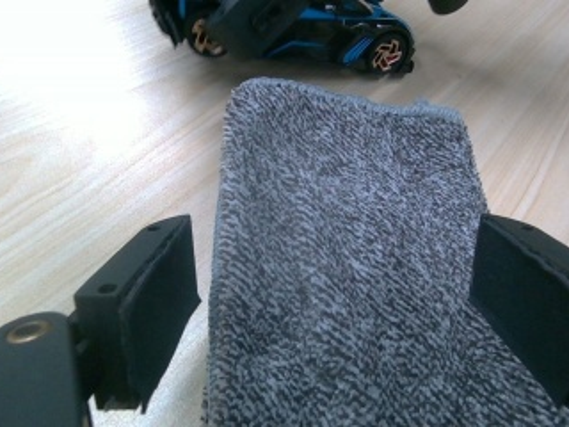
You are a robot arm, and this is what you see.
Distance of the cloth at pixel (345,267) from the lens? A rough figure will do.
12 cm
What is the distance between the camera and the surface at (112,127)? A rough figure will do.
18 cm
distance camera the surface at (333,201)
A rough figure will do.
13 cm
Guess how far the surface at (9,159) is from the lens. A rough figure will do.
16 cm
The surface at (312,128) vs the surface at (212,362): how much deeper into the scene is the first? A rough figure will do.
5 cm
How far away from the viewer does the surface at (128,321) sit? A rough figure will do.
6 cm
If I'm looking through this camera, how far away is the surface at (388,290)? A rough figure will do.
11 cm
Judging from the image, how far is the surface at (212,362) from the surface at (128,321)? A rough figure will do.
5 cm
